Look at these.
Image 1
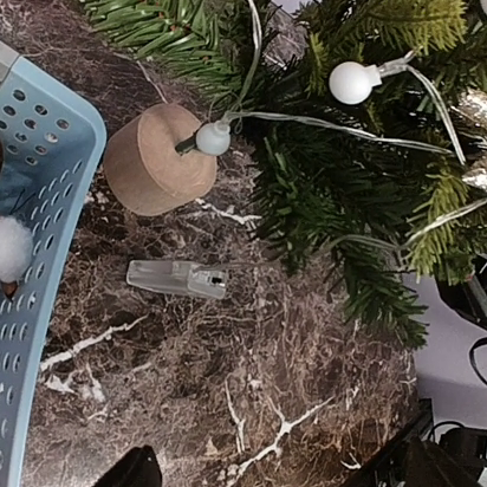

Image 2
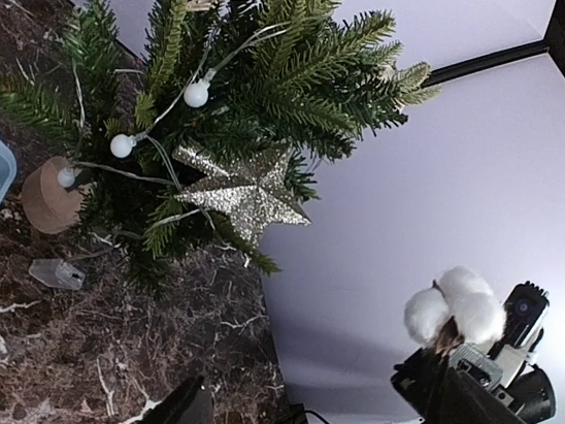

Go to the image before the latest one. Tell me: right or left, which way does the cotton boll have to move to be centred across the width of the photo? right
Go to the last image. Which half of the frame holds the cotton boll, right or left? right
